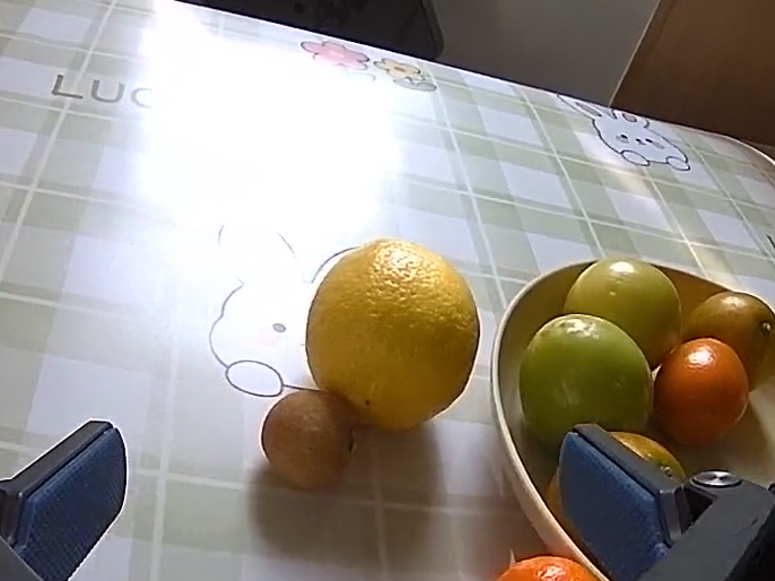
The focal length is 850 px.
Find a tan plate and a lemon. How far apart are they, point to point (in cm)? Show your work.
Tan plate: pixel (760, 450), depth ≈ 29.7 cm
Lemon: pixel (390, 322), depth ≈ 23.6 cm
Difference across the image ≈ 16.4 cm
Depth difference = 29.7 - 23.6 = 6.1 cm
Total distance = sqrt(difference across the image^2 + depth difference^2) = sqrt(16.4^2 + 6.1^2) = 17.5 cm
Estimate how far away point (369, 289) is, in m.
0.24
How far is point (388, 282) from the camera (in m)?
0.24
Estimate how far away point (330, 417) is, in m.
0.23
